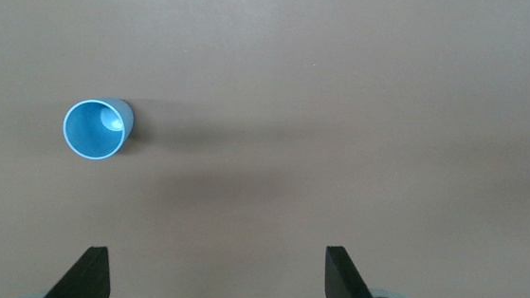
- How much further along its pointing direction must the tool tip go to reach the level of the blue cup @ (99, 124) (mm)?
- 397 millimeters more.
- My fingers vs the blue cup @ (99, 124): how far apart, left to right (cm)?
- Approximately 20.8 centimeters to the left.
